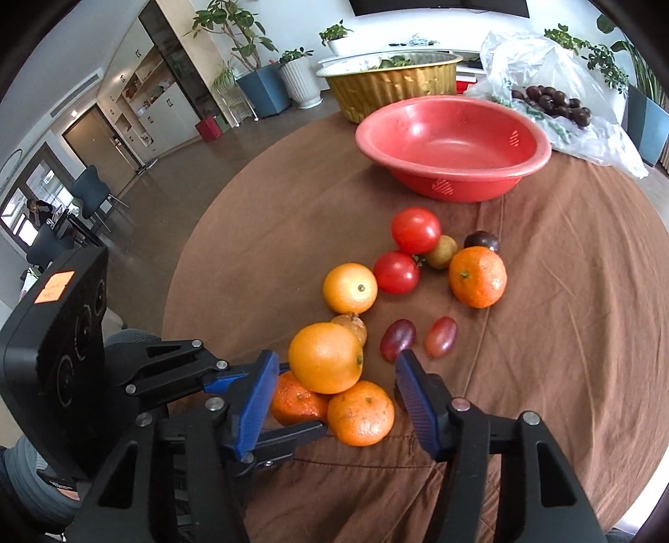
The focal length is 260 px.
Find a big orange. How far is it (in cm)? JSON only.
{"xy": [325, 357], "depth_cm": 12.4}
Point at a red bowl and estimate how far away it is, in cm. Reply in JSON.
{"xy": [453, 121], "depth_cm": 24.3}
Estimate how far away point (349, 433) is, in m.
0.116
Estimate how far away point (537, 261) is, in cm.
15.6
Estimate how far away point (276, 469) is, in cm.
13.8
